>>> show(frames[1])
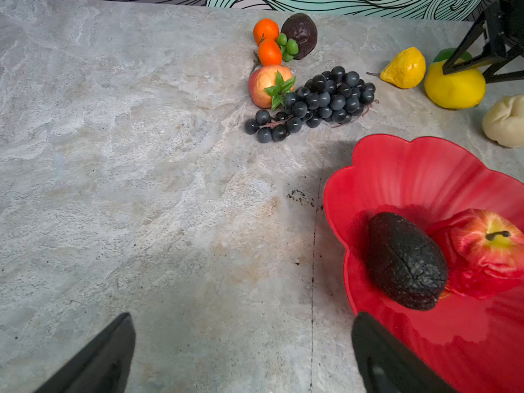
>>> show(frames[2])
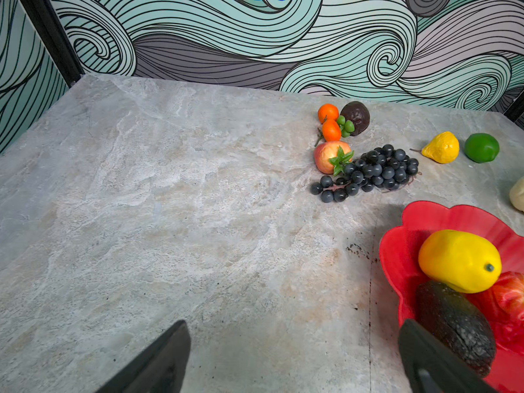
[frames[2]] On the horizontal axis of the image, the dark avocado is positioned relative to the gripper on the right.
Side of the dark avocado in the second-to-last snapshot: right.
